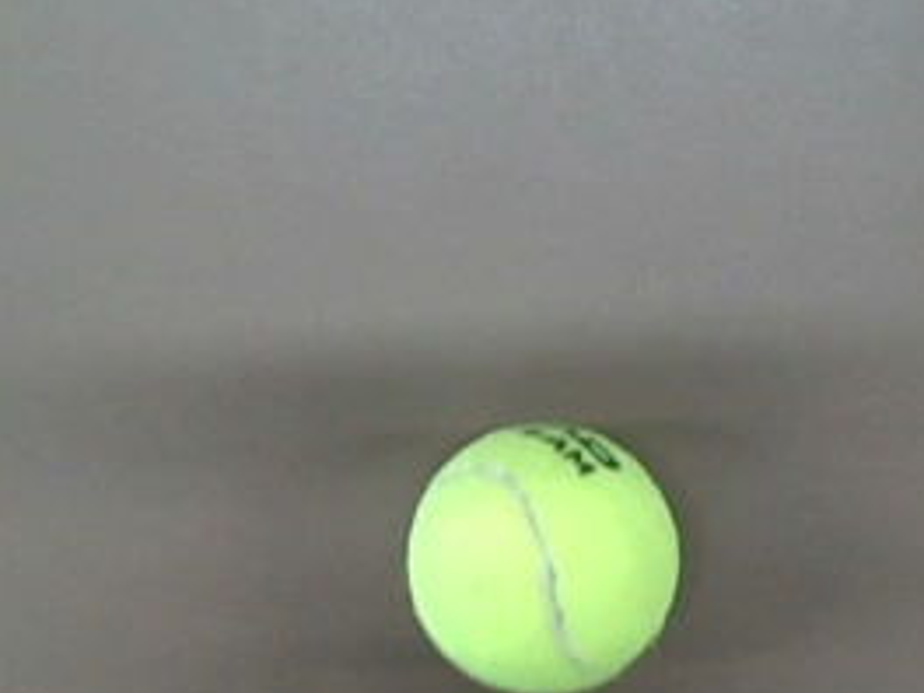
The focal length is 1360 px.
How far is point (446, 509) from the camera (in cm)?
31.9
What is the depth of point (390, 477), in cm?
36.3
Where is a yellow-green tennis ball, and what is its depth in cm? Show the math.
Pixel: (540, 558)
Opposite edges: (407, 560), (677, 560)
Size in pixels = 677 - 407 = 270 px
Physical size: about 6.5 cm
Distance from the camera = focal length * physical size / size in pixels = 1360 * 6.5 / 270 = 32.7 cm
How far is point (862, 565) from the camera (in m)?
0.366
